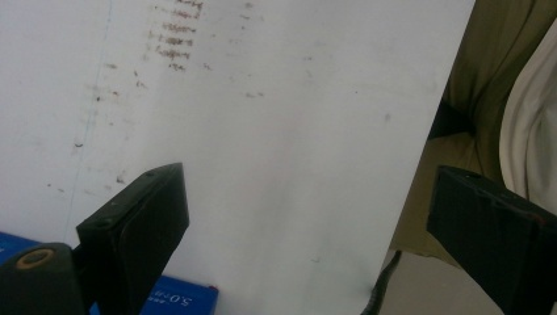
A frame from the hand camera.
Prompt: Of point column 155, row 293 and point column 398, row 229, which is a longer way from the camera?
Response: Point column 398, row 229

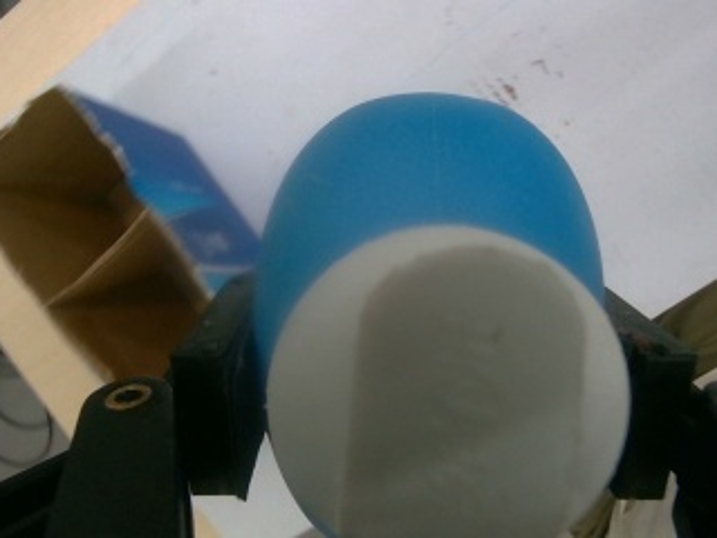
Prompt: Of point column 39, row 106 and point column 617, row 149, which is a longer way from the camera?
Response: Point column 617, row 149

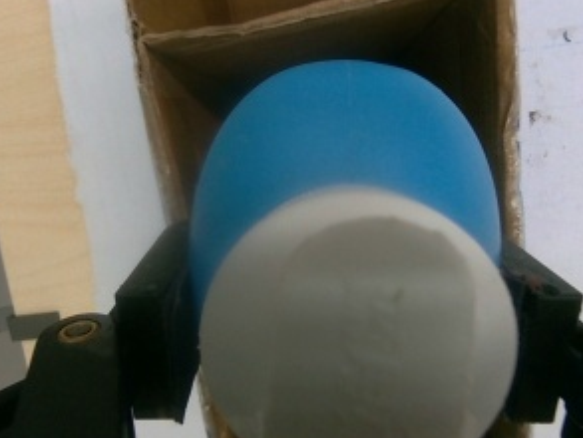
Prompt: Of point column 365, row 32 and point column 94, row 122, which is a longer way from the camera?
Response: Point column 94, row 122

